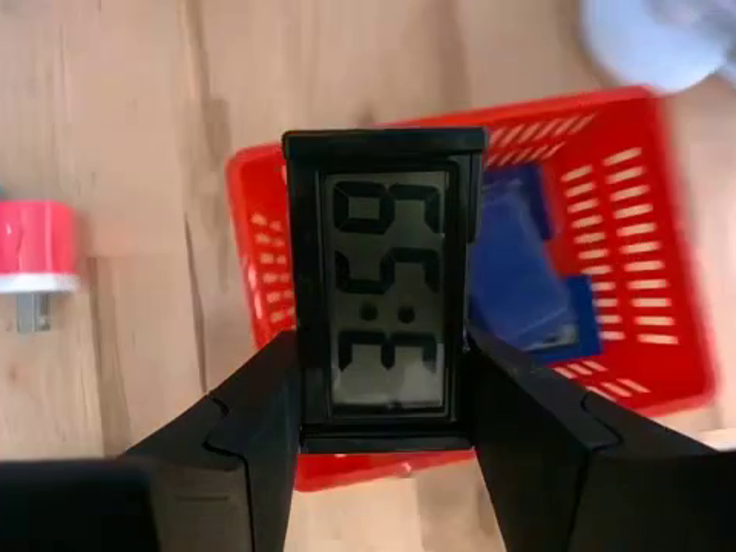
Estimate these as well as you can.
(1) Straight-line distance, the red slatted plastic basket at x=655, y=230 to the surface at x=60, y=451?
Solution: 25.6 centimeters
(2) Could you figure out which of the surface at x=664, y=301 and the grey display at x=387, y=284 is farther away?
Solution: the surface at x=664, y=301
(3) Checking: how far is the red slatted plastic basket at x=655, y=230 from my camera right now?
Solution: 18.8 centimeters
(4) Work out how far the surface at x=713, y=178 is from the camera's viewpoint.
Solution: 24.5 centimeters
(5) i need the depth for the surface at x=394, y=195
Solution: 9.2 centimeters
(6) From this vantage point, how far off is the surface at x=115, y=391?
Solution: 21.1 centimeters
